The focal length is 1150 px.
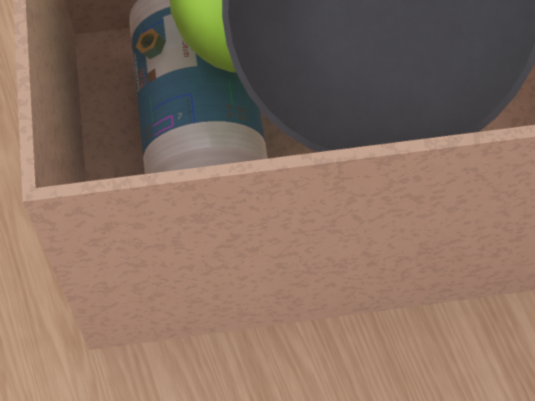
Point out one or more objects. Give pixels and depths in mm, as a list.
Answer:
- nut [152,40]: 601 mm

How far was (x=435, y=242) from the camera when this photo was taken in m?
0.528

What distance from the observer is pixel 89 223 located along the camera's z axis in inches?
18.19

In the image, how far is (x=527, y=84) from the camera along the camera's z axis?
2.150 ft

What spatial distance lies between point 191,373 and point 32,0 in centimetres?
20.4

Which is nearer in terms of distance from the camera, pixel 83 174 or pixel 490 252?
pixel 490 252

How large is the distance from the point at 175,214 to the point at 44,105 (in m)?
0.082

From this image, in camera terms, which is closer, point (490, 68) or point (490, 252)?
point (490, 68)

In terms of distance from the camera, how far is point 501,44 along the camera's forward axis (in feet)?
1.643

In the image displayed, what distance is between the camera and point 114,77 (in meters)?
0.661

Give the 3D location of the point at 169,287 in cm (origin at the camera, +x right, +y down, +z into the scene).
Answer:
(-4.5, 4.0, 53.2)

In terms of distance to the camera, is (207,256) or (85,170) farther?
(85,170)

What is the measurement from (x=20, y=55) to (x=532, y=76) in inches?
12.45

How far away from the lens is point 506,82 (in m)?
0.492

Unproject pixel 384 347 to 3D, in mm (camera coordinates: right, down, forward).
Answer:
(60, 76, 589)

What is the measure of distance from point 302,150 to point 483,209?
158mm

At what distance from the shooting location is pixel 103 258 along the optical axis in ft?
1.619

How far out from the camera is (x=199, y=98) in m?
0.578
